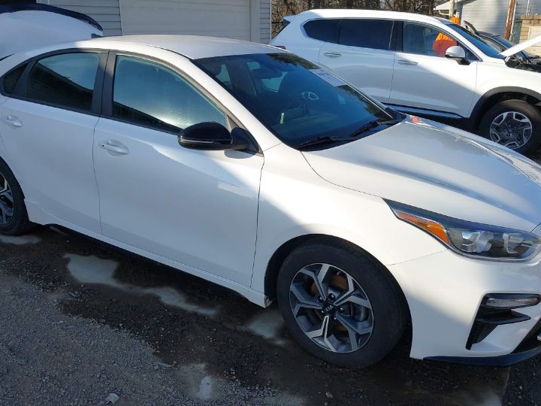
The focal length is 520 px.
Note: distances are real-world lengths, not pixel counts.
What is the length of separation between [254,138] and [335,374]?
1351 mm

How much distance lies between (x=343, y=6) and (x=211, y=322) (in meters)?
29.0

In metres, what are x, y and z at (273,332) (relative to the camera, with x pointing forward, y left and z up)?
(3.16, -0.02, -0.79)

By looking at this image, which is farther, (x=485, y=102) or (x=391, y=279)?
(x=485, y=102)

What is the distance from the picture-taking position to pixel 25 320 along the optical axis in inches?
126

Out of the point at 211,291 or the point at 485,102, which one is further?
the point at 485,102

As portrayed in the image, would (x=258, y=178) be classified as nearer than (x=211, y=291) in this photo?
Yes

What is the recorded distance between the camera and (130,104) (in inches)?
130

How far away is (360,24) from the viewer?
25.6ft

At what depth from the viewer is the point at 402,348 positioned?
305cm

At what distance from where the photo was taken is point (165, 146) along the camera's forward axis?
3.06 meters

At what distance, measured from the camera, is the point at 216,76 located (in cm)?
309

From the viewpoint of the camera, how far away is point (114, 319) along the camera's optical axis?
3249 millimetres

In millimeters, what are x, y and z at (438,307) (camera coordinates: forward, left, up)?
(2386, -774, -484)

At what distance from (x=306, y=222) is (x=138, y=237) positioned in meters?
1.28

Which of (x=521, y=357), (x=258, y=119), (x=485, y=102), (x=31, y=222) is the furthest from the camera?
(x=485, y=102)

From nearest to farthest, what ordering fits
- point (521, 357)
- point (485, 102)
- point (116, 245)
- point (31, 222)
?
1. point (521, 357)
2. point (116, 245)
3. point (31, 222)
4. point (485, 102)

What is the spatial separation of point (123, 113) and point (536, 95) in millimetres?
5641

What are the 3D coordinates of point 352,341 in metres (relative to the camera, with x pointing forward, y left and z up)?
(2.70, -0.43, -0.73)

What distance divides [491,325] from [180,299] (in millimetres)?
1964

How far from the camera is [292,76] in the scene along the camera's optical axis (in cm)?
357

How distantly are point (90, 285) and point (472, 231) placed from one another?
2.58 metres

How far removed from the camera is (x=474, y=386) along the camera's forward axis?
276 cm
